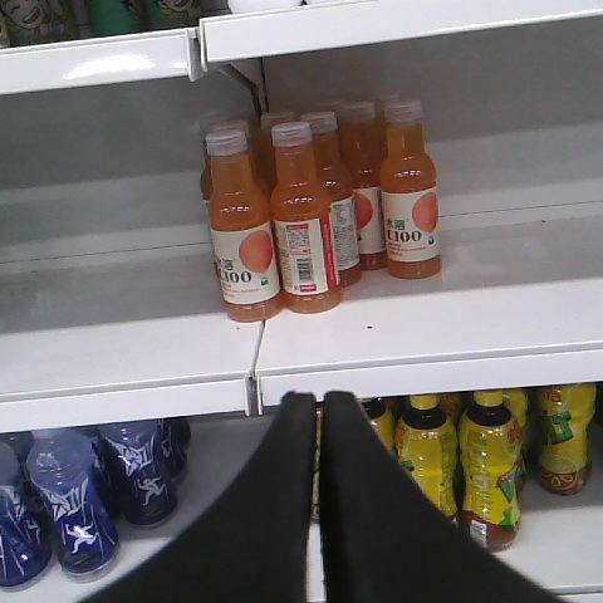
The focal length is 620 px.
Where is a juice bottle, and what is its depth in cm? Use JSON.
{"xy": [408, 168], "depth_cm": 68.5}
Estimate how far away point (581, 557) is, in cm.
69.8
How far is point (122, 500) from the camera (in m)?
0.806
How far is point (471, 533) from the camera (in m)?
0.715
